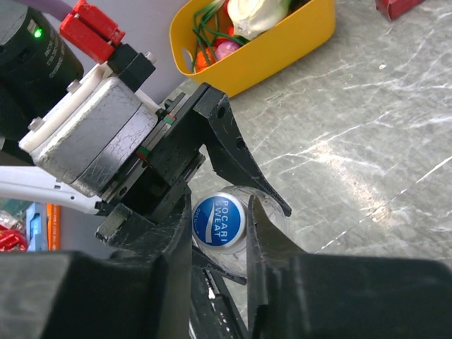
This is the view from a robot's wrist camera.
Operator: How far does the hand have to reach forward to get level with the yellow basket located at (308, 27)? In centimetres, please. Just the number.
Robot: 40.4
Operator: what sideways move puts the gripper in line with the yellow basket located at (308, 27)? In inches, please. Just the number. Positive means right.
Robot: 5.2
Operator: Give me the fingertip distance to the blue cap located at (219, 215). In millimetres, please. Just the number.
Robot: 11
